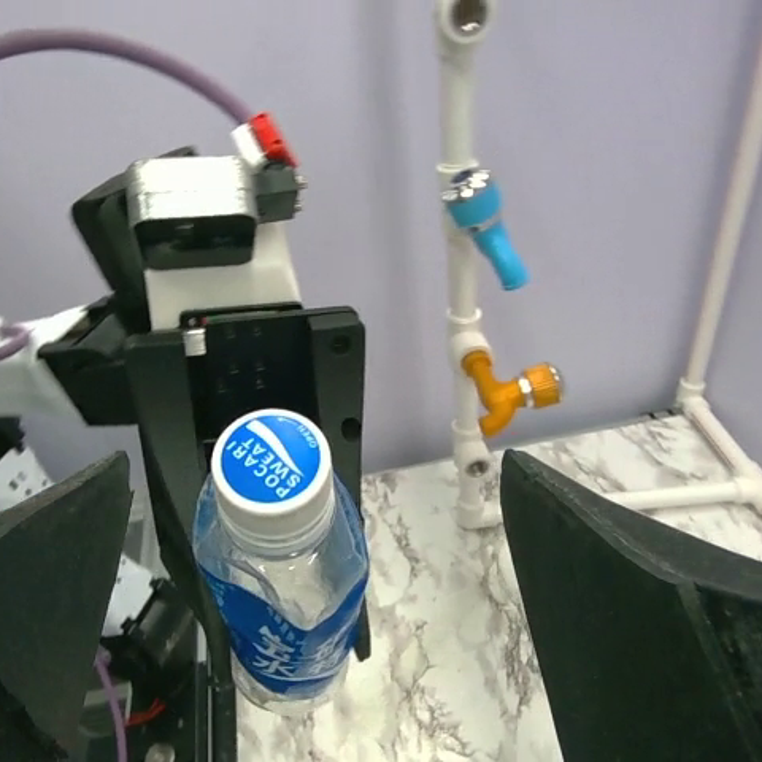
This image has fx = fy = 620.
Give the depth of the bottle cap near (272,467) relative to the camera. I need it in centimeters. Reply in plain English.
About 14.8 cm.
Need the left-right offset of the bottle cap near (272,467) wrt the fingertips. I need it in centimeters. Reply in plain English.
My estimate is 1.0 cm left.
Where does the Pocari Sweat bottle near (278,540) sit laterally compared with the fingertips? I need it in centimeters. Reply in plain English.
Around 0.9 cm left.
